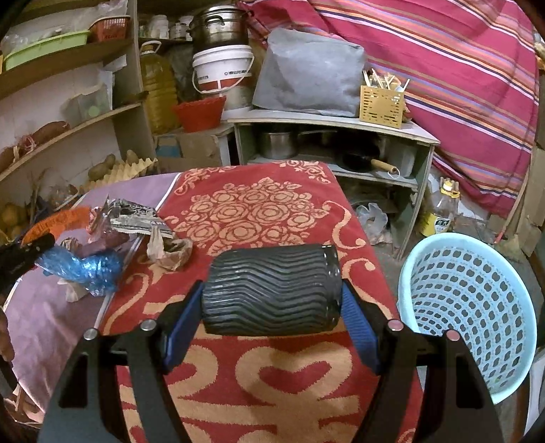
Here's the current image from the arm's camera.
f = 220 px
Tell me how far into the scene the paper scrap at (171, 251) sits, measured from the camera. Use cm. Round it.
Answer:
about 24 centimetres
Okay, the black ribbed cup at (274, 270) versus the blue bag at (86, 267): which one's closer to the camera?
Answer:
the black ribbed cup
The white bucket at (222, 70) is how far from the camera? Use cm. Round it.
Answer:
about 79 centimetres
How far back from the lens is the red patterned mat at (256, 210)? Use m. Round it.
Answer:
about 0.34 metres
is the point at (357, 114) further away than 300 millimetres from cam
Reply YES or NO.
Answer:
YES
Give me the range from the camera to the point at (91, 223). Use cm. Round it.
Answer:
about 27 centimetres
